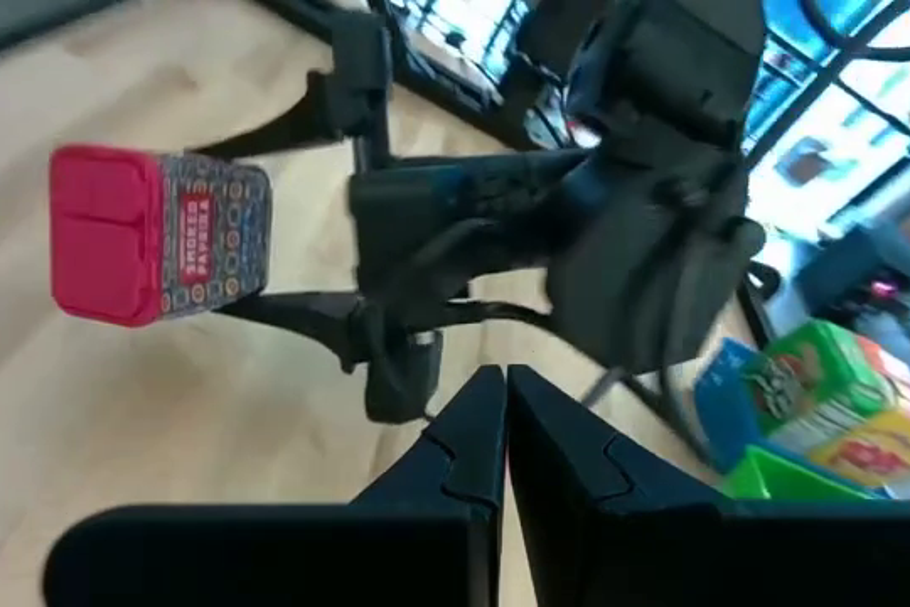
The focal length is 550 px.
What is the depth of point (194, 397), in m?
0.279
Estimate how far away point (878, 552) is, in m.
0.036
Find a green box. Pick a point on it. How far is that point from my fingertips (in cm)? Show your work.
Where the fingertips would meet: pixel (517, 394), depth ≈ 10.9 cm
Green box: pixel (821, 390), depth ≈ 39.6 cm
Ahead = object depth - fingertip depth = 39.6 - 10.9 = 28.7 cm
Right of the fingertips ≈ 25.0 cm
Down from the fingertips ≈ 4.7 cm
Distance = sqrt(ahead^2 + right^2 + down^2) = sqrt(28.7^2 + 25.0^2 + 4.7^2) = 38.4 cm
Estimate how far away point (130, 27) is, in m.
0.450
